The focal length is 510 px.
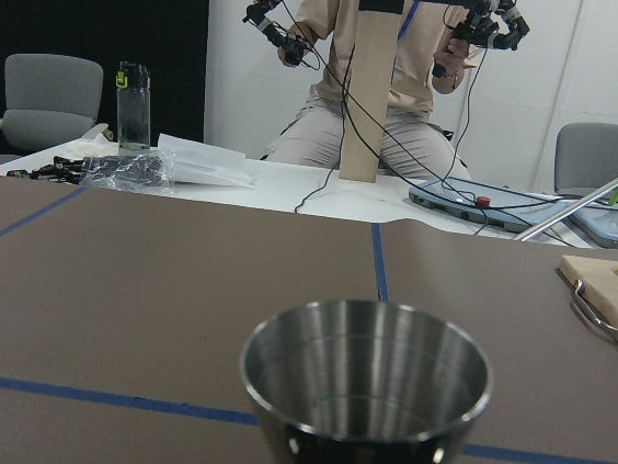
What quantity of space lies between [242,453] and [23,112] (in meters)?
2.43

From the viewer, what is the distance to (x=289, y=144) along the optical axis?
1.53 meters

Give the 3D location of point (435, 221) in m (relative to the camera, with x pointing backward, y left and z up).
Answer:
(-1.050, -0.260, 0.023)

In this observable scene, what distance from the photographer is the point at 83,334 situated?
0.39 meters

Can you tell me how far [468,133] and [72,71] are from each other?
1882 mm

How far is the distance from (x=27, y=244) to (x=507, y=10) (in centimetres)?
113.1

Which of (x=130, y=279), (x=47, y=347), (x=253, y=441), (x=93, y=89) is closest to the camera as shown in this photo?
(x=253, y=441)

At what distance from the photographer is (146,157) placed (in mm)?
964

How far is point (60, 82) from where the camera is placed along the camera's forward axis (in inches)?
89.26

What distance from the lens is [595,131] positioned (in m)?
1.92

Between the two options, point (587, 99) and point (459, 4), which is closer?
point (459, 4)

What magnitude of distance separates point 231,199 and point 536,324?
0.71 meters

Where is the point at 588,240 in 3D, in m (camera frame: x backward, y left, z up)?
(-1.023, -0.562, -0.018)

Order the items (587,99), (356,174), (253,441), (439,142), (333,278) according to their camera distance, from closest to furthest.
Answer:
(253,441)
(333,278)
(356,174)
(439,142)
(587,99)

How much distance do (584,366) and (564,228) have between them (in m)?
0.76

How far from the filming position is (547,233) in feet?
3.46

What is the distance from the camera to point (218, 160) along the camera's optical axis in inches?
45.56

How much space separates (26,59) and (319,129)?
1.50 meters

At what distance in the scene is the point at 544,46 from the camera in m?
2.39

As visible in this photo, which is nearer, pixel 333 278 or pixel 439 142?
pixel 333 278

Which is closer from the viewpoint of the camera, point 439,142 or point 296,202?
point 296,202

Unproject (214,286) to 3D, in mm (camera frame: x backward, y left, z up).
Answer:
(-475, 88, -51)

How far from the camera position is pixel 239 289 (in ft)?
1.56
